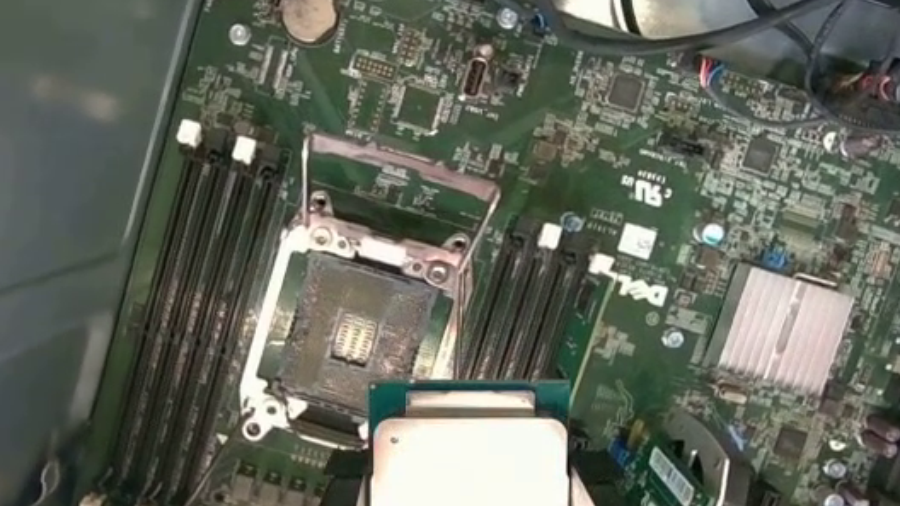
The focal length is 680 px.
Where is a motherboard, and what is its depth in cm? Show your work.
Location: (408, 188)
Opposite edges: (142, 231), (889, 422)
Size in the image = sqrt((889 - 142)^2 + (422 - 231)^2) = 771 px
Actual size: about 30.6 cm
Depth = focal length * actual size / size in the image = 680 * 30.6 / 771 = 27.0 cm
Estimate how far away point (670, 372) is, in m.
0.271
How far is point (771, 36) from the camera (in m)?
0.272
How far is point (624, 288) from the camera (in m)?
0.268
